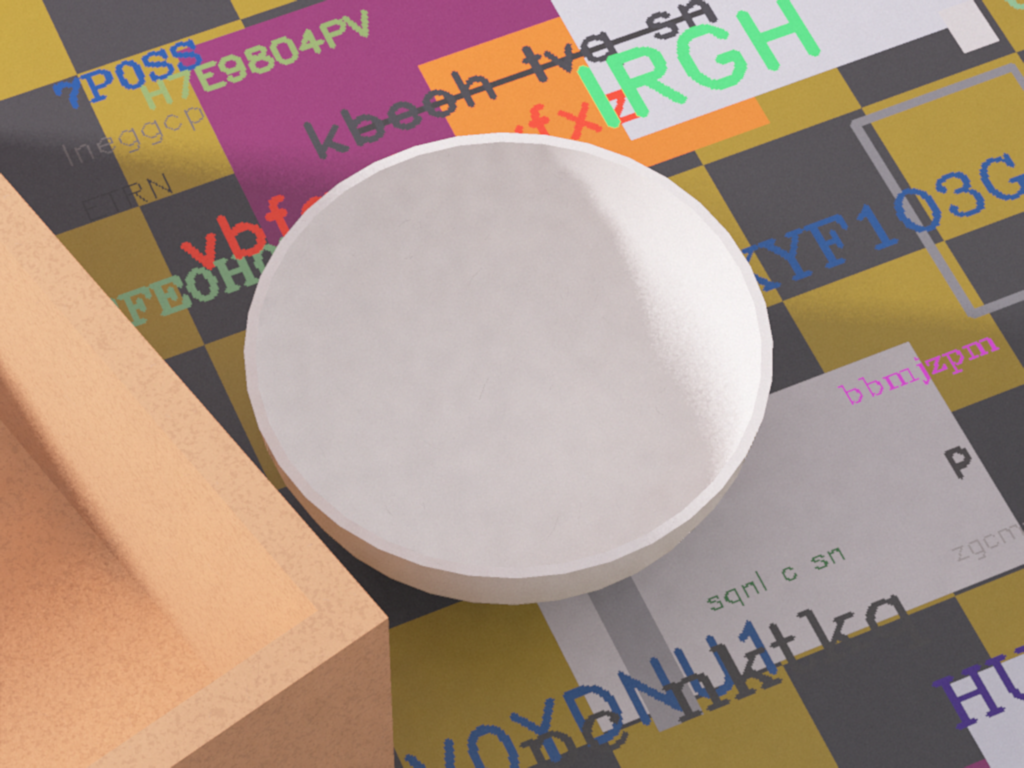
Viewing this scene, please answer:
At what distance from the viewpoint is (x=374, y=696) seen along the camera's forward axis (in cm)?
80.5

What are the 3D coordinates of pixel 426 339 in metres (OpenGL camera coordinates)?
(-0.024, 0.013, -0.950)

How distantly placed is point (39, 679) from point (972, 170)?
316 mm

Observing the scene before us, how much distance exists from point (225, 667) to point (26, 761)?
0.059 m

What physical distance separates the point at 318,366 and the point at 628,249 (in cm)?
9.3

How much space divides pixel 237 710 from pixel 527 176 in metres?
0.227

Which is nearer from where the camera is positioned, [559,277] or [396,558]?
[396,558]

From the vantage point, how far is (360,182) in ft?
3.008

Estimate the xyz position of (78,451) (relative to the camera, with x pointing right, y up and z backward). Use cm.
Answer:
(-11.5, -1.8, -88.6)

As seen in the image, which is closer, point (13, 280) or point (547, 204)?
point (13, 280)

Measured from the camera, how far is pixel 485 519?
3.034 ft

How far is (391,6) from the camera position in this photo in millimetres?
1025

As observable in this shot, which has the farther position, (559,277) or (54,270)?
(559,277)

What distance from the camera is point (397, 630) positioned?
91.1cm

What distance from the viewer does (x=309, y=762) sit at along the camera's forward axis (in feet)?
2.647

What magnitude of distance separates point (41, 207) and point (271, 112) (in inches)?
2.97

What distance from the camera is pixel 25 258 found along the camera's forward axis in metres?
0.829

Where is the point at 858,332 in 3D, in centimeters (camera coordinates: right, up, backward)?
(10.0, 1.5, -96.4)

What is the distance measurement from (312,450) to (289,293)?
0.044 metres

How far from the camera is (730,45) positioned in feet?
3.343

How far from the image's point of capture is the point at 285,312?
35.95 inches
